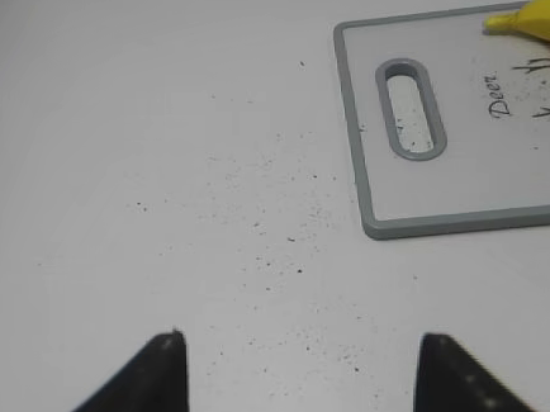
fingertips to the board at <369, 183> under 20 cm?
(1) Yes
(2) No
2
